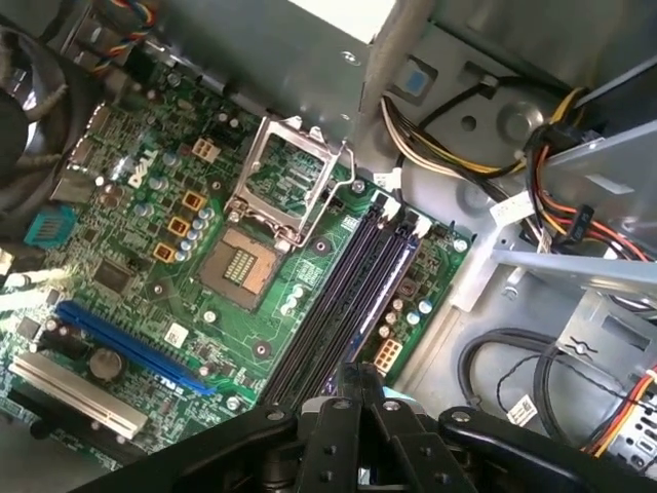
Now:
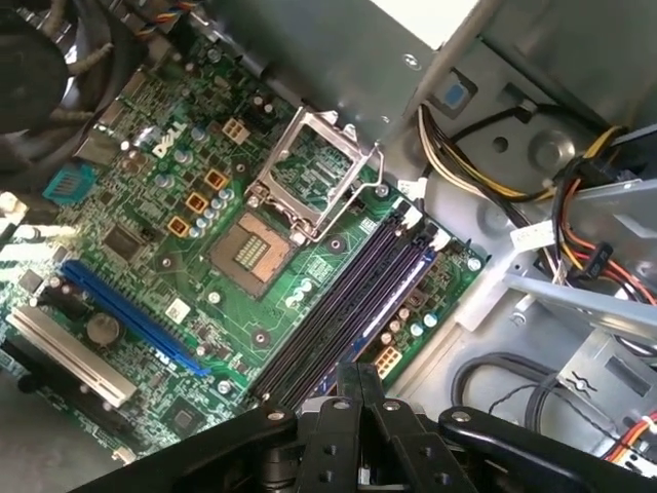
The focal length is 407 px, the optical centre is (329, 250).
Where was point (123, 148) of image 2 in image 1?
[99, 184]
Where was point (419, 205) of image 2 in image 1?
[397, 196]
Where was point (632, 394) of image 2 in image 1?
[633, 350]
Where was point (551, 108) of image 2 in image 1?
[513, 80]
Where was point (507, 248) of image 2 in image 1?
[491, 224]
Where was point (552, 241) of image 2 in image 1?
[532, 211]
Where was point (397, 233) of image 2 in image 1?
[379, 226]
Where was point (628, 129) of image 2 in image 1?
[590, 89]
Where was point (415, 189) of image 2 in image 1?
[391, 180]
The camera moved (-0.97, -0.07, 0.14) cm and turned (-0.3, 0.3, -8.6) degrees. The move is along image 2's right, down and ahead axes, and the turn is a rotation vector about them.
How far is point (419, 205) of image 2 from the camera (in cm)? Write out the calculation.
Same point in image 1: (397, 196)
Lens distortion: small
Without the rotation = (397, 196) rotated by (0.3, -0.3, 8.6) degrees = (402, 205)
Disparity in x = 402 - 419 = -17 px
Pixels from centre = 402 - 329 = 73 px
Depth = (focal length * move right - pixels from centre * move ahead) / disparity = (407 * (-0.97) - 73 * 0.14) / (-17) = (-394.79 - 10.22) / (-17) = -405.01 / (-17) = 23.8 cm
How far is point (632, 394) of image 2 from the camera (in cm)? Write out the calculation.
Same point in image 1: (633, 350)
Lens distortion: small
Without the rotation = (633, 350) rotated by (0.3, -0.3, 8.6) degrees = (611, 391)
Disparity in x = 611 - 632 = -21 px
Pixels from centre = 611 - 329 = 282 px
Depth = (focal length * move right - pixels from centre * move ahead) / disparity = (407 * (-0.97) - 282 * 0.14) / (-21) = (-394.79 - 39.48) / (-21) = -434.27 / (-21) = 20.7 cm
